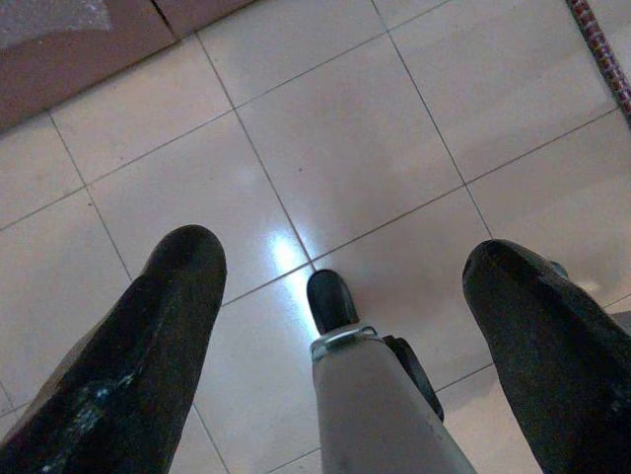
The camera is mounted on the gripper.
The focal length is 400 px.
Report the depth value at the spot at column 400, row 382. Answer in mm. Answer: 238mm.
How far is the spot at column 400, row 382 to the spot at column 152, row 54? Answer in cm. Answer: 68.3cm.
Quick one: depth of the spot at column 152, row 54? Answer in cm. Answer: 67.9cm.
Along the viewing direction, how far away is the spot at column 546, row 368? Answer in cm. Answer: 7.0cm.
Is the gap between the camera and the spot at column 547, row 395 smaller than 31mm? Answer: No.
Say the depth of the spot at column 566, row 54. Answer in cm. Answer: 66.2cm.
